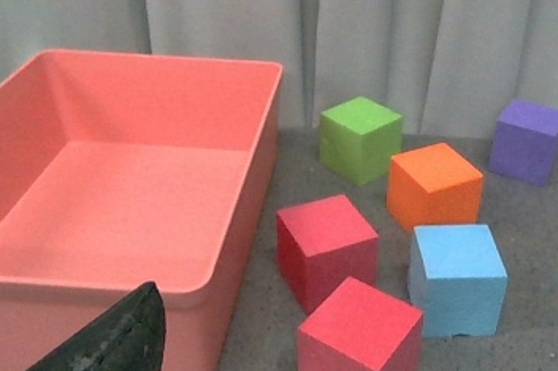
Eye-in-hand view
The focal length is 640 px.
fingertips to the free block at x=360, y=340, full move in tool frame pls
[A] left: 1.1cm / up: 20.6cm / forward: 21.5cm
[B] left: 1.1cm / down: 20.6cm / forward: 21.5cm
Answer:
B
